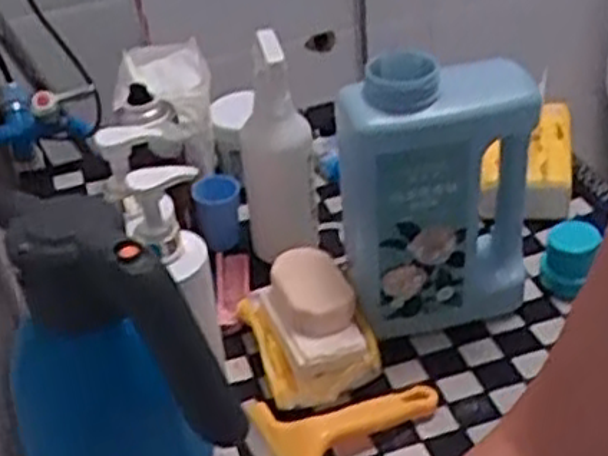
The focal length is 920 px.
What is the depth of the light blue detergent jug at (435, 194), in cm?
77.8
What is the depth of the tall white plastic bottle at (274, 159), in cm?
86.5
